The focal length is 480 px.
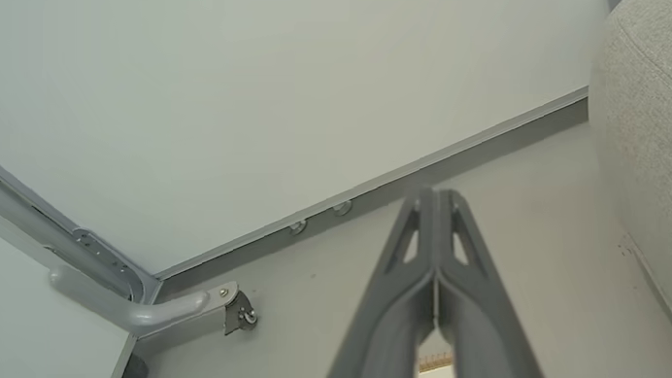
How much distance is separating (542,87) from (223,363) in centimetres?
70.6

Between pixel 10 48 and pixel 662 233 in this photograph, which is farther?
pixel 10 48

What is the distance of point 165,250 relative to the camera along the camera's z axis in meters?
0.986

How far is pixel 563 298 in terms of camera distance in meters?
0.563

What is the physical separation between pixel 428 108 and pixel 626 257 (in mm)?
363

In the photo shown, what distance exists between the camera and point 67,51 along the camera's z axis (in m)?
0.737

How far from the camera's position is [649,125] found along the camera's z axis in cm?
28.9

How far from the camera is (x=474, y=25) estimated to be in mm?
649

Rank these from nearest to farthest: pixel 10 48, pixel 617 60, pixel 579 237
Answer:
1. pixel 617 60
2. pixel 579 237
3. pixel 10 48

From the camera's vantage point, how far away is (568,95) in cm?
70.2

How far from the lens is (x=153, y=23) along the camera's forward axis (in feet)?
2.294

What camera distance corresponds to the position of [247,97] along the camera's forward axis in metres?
0.757

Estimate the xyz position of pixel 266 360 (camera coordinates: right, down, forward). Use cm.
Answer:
(-11.1, 28.1, 80.5)

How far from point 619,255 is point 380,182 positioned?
1.349ft

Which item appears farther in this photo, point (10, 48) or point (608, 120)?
point (10, 48)

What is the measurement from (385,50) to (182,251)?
572 millimetres

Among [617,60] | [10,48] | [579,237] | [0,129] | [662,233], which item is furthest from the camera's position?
[0,129]

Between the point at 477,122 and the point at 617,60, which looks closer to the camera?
the point at 617,60

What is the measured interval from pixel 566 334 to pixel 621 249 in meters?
0.138

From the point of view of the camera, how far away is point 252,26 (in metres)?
0.687

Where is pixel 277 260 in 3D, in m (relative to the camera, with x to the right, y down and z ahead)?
(-0.114, 0.145, 0.990)

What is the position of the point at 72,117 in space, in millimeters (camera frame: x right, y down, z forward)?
(-400, -110, 808)

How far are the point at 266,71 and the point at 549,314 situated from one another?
0.520m
